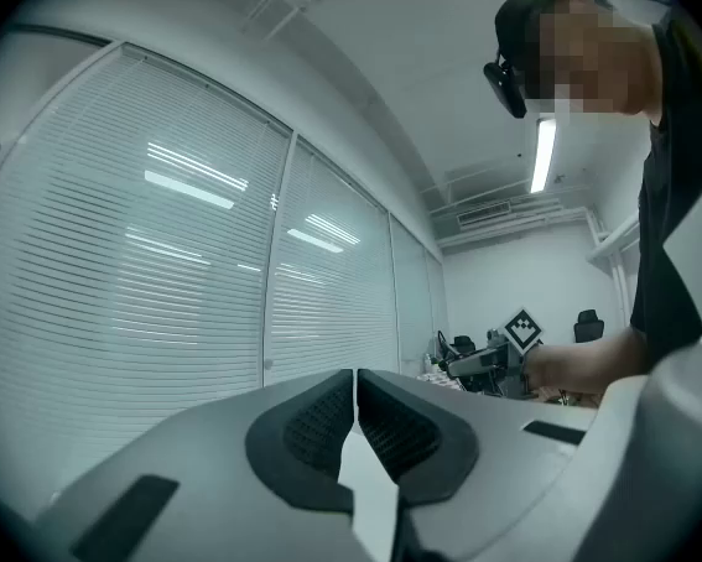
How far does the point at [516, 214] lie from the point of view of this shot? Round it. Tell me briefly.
The distance between the lens and the point at [516, 214] is 289 centimeters.
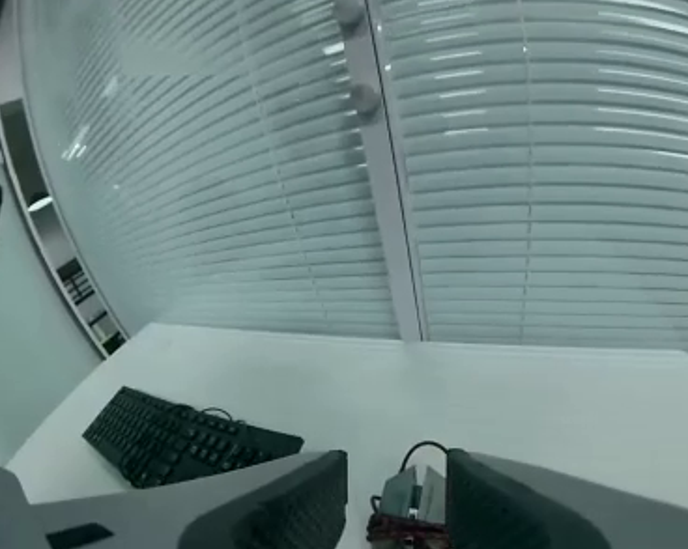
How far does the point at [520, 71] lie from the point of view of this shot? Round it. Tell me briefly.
The distance between the lens and the point at [520, 71] is 25 centimeters.
